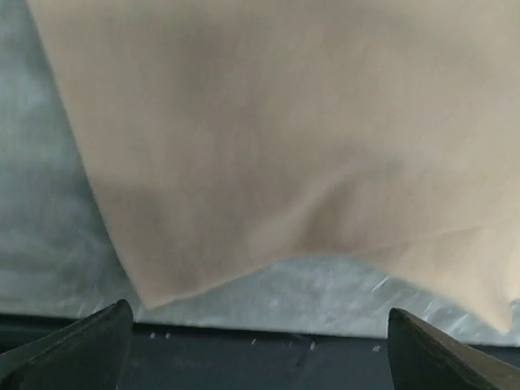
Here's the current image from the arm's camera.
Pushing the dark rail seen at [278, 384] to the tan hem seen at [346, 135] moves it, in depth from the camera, closer
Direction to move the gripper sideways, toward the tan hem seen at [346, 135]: right.
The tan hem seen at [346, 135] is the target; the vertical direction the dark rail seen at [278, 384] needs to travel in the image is up.
